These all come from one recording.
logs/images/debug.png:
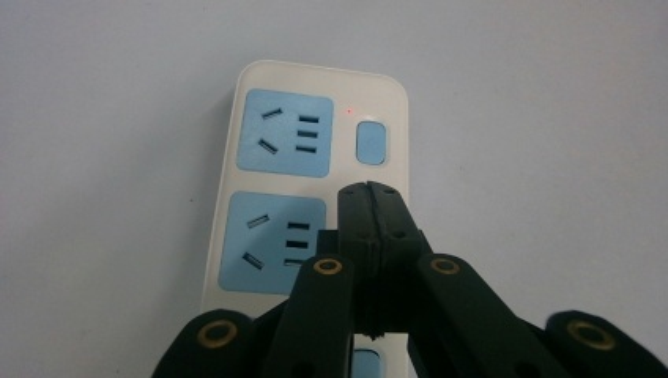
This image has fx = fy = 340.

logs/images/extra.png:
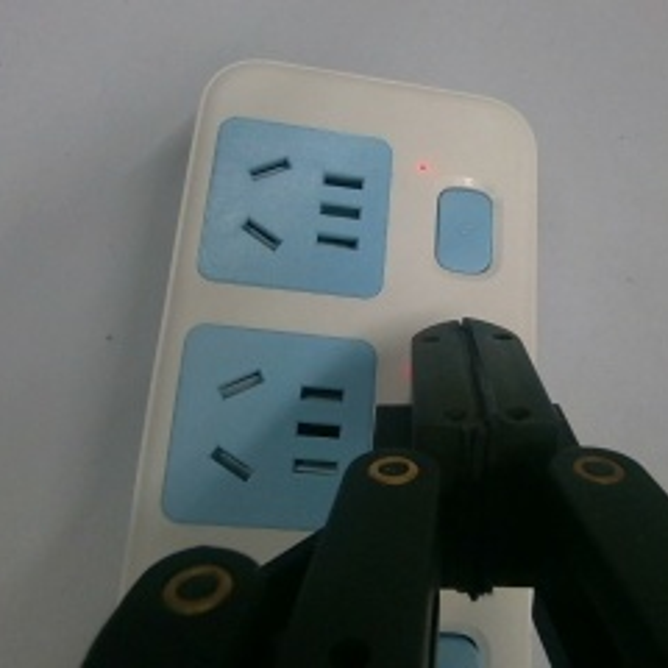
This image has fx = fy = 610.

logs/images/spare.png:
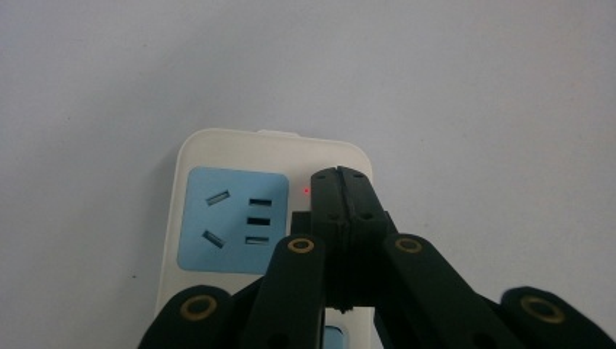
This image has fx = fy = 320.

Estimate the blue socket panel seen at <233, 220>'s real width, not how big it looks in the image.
About 1.3 inches.

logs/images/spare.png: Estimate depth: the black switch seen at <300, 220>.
About 3.7 inches.

